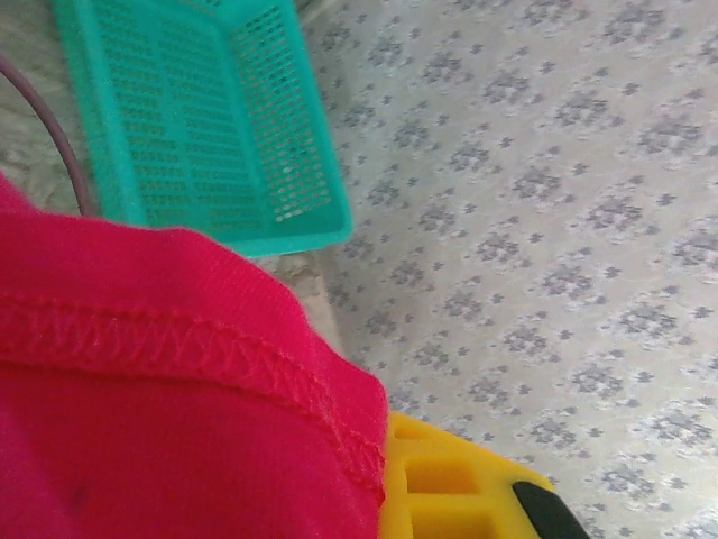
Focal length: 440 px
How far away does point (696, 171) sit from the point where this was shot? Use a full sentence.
The distance from the camera to point (696, 171) is 410 millimeters.

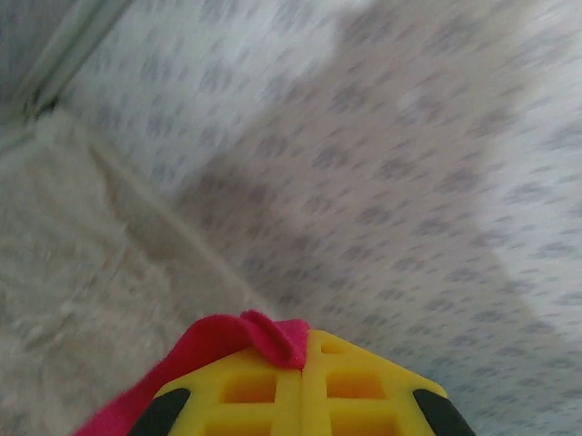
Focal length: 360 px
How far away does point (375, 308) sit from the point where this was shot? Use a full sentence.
The distance from the camera to point (375, 308) is 682 millimeters.

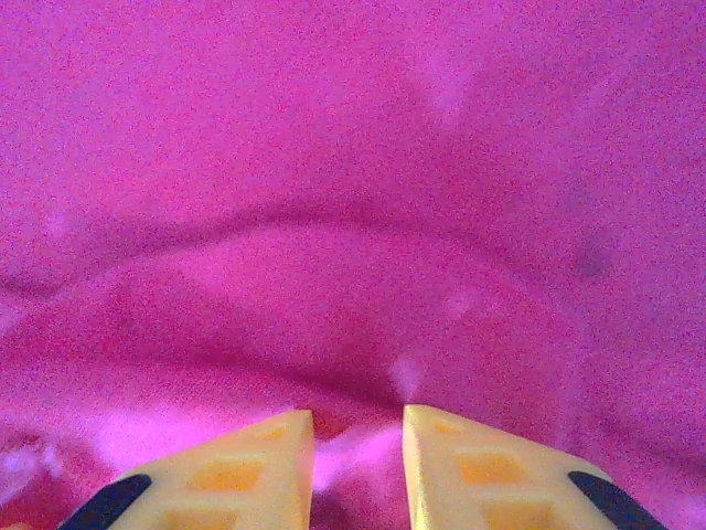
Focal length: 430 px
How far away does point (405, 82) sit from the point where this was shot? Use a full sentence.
The distance from the camera to point (405, 82) is 95 millimeters.

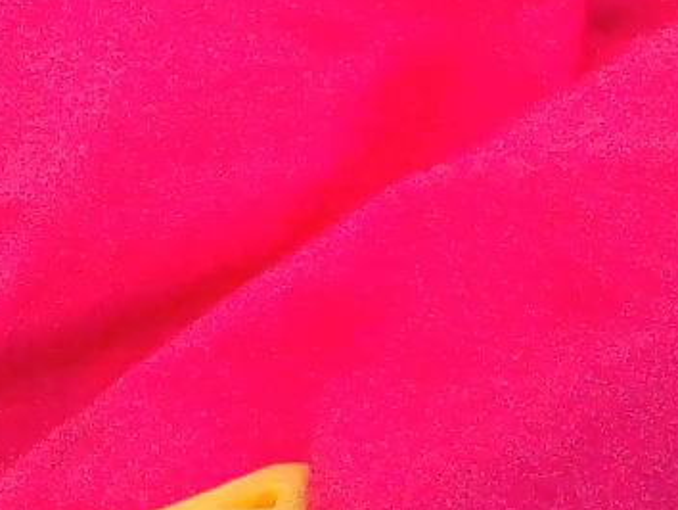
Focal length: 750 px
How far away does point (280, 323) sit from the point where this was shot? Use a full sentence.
The distance from the camera to point (280, 323) is 153 millimeters.

